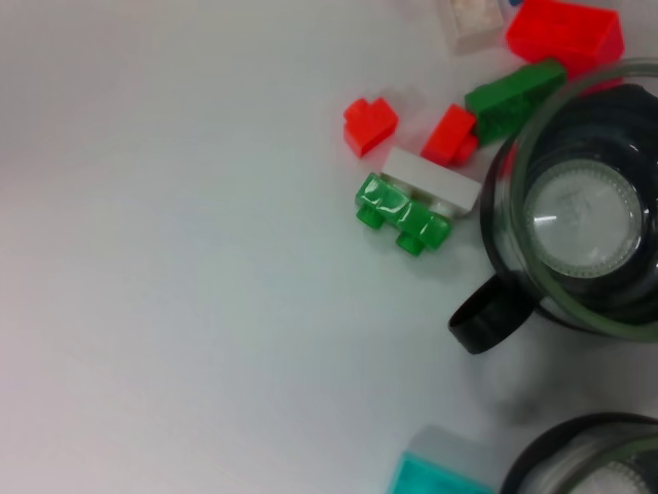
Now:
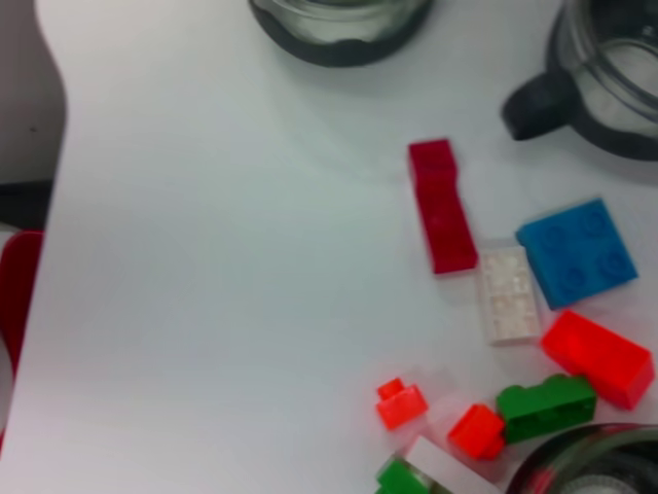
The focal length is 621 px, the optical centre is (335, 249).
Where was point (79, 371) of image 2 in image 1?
[33, 152]
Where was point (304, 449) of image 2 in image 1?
[280, 189]
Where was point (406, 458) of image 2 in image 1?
[383, 170]
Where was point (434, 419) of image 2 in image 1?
[406, 140]
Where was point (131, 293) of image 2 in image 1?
[67, 65]
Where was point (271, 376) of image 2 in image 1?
[233, 124]
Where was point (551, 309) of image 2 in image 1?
[513, 5]
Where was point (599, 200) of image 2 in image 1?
out of view
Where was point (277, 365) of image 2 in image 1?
[237, 113]
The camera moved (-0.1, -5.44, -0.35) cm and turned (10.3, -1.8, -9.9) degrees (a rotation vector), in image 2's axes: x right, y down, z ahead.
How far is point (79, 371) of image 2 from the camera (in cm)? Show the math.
Match in image 1: (33, 152)
Lens distortion: small
With the camera's turn undone = (33, 152) rotated by (-10.3, 1.8, 9.9) degrees = (73, 217)
Disparity in y = 217 − 371 = -154 px
Pixels from centre = 217 − 249 = -32 px
Depth = (focal length × move down − pixels from centre × move ahead) ÷ disparity = (621 × (-5.44) − (-32) × (-0.35)) ÷ (-154) = (-3378.24 − 11.2) ÷ (-154) = -3389.44 ÷ (-154) = 22.0 cm
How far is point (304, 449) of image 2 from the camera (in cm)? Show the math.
Match in image 1: (280, 189)
Lens distortion: small
With the camera's turn undone = (280, 189) rotated by (-10.3, 1.8, 9.9) degrees = (301, 294)
Disparity in y = 294 − 449 = -155 px
Pixels from centre = 294 − 249 = 45 px
Depth = (focal length × move down − pixels from centre × move ahead) ÷ disparity = (621 × (-5.44) − 45 × (-0.35)) ÷ (-155) = (-3378.24 − (-15.75)) ÷ (-155) = -3362.49 ÷ (-155) = 21.7 cm
